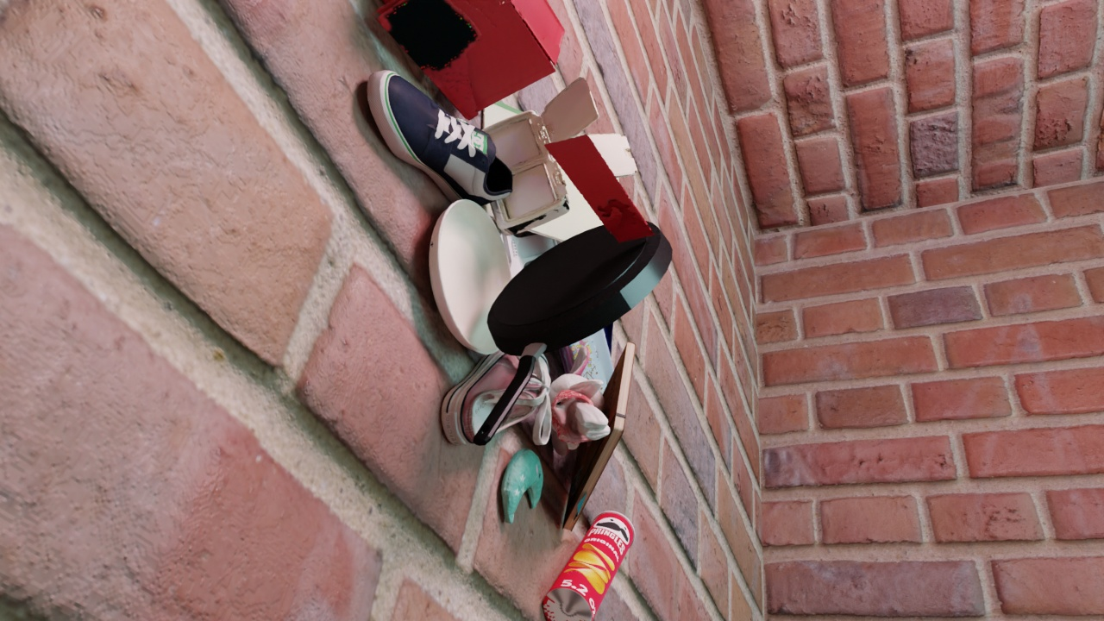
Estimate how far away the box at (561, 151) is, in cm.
97.7
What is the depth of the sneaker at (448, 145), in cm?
88.4
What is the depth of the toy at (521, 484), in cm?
100.0
